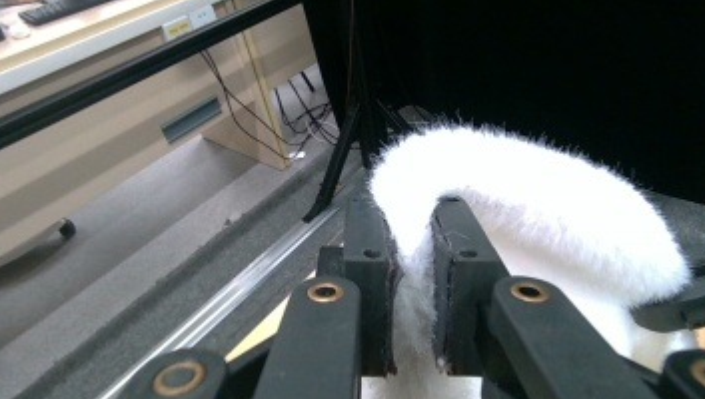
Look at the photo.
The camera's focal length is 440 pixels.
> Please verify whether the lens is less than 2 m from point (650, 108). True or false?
true
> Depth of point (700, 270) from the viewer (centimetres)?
Approximately 18.6 cm.
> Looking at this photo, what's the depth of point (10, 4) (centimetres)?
Around 132.2 cm.
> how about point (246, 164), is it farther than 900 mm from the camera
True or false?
true
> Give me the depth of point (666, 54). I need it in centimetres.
The camera is 99.4 cm from point (666, 54).
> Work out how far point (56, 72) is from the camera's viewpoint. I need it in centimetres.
That's 105.3 cm.
